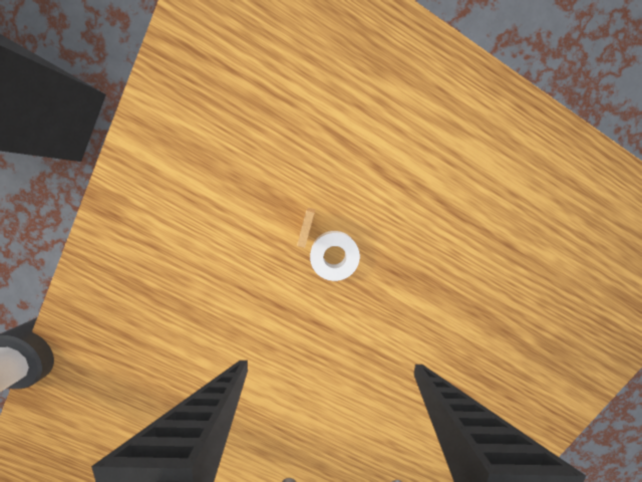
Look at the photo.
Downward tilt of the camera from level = 79 degrees
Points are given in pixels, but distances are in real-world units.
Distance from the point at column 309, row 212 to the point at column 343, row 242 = 0.077 m
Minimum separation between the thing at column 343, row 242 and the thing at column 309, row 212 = 0.011 m
